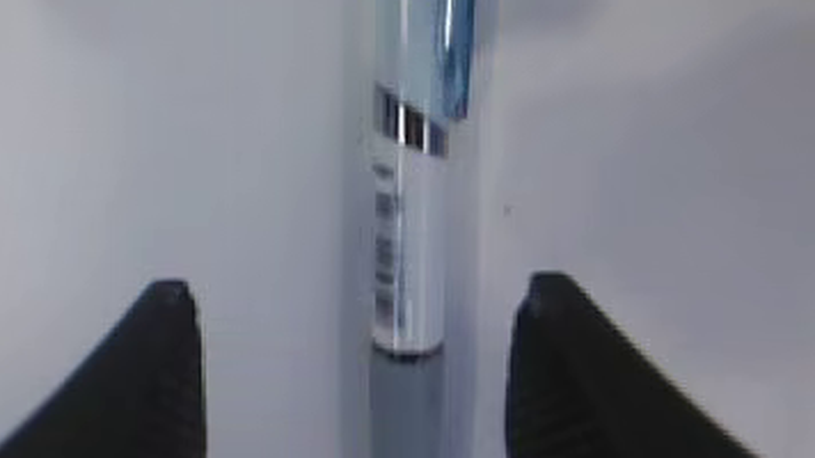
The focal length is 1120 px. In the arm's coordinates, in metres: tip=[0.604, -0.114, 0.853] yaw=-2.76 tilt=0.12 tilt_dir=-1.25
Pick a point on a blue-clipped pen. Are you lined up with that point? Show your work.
Blue-clipped pen: pixel (413, 163)
Where the gripper would land: (340, 119)
Gap right in the image ≈ 0.011 m
Gap up in the image ≈ -0.005 m
Image right, in the arm's axes = (cos(yaw), sin(yaw)) = (cos(-2.76), sin(-2.76)) = (-0.928, -0.372)
Image up, in the arm's axes = (-sin(yaw), cos(yaw)) = (0.372, -0.928)
Move = gap right * image right + gap up * image up = 0.011 * (-0.928, -0.372) + (-0.005) * (0.372, -0.928) = (-0.012, 0.001) m
New position = tip + move = (0.604, -0.114) + (-0.012, 0.001) = (0.592, -0.113) m
Length of the move = sqrt((-0.012)^2 + 0.001^2) = 0.012 m
Lined up (within 0.02 m)? 0.012 < 0.02, so yes
